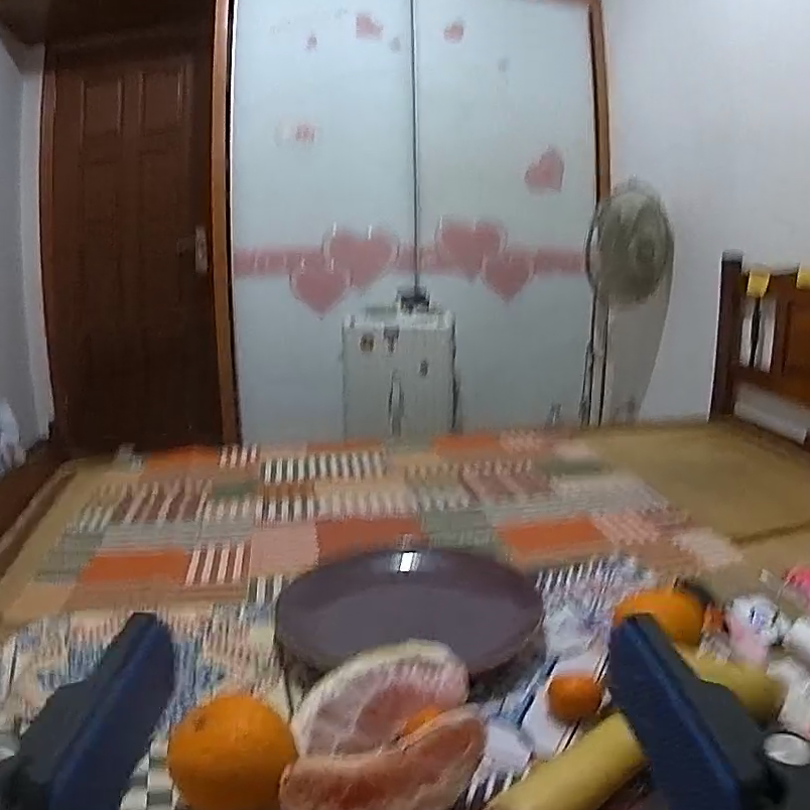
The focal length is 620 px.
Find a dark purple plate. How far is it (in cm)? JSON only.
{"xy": [468, 602], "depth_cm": 45.8}
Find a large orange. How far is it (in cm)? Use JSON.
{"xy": [233, 748], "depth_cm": 25.3}
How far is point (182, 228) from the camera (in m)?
2.568
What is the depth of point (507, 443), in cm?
152.4
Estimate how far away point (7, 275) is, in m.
2.266
